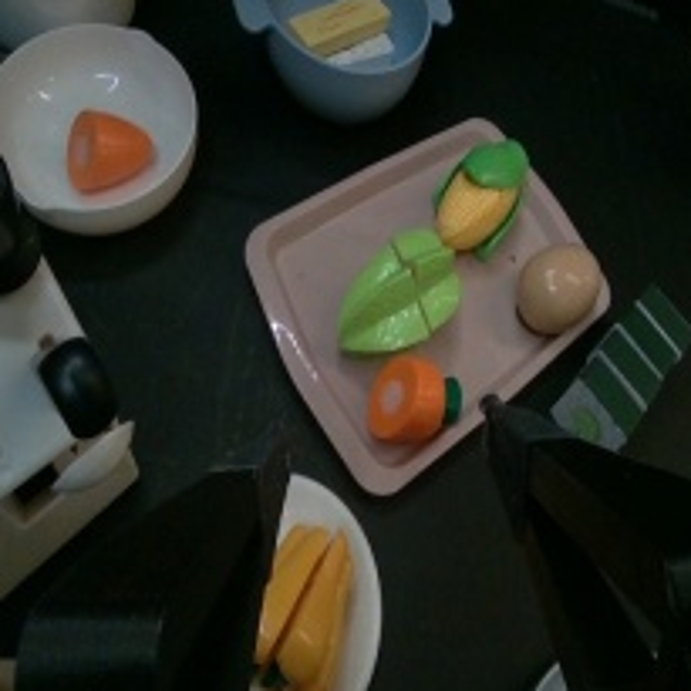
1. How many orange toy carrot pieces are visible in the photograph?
Two orange toy carrot pieces are visible.
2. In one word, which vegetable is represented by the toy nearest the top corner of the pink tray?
Corn
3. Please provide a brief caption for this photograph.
Toy food on a dark surface
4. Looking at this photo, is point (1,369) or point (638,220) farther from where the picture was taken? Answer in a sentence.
Of point (1,369) and point (638,220), the more remote from the camera is point (638,220).
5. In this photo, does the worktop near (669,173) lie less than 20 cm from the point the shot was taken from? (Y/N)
N
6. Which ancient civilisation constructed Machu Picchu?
The Inca civilisation
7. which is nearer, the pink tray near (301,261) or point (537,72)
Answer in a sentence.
Between the pink tray near (301,261) and point (537,72), the one closer to the camera is the pink tray near (301,261).
